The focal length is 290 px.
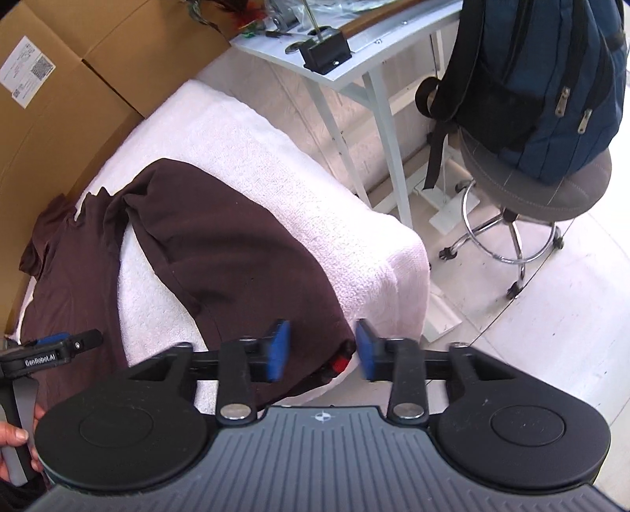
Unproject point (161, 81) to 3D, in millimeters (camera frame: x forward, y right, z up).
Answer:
(348, -258, 302)

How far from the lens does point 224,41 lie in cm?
35.2

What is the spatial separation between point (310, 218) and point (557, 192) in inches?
16.57

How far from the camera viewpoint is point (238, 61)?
39.0 centimetres

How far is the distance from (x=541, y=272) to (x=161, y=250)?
3.059 feet

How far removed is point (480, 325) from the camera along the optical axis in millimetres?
734

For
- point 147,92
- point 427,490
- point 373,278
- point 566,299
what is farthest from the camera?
point 566,299

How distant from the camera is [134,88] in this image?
32.7cm

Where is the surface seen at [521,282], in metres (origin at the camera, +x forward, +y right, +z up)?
(0.692, 0.566, -0.039)

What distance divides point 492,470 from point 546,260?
93.9cm

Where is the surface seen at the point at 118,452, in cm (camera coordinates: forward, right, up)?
(3.8, -3.9, -3.6)

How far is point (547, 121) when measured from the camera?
0.816ft

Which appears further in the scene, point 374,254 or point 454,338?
point 454,338

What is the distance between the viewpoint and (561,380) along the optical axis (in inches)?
23.06

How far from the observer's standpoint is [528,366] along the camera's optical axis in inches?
25.33

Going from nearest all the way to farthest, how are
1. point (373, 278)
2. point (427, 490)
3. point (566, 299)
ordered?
point (427, 490) < point (373, 278) < point (566, 299)

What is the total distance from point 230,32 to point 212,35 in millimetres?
29

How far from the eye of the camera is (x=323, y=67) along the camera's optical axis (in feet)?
0.761

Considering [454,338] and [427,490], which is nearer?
[427,490]

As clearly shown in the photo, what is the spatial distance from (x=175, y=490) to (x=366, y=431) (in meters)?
0.039

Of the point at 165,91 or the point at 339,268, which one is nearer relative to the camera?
the point at 339,268

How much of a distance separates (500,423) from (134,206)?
315mm

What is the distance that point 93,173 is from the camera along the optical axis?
385 millimetres
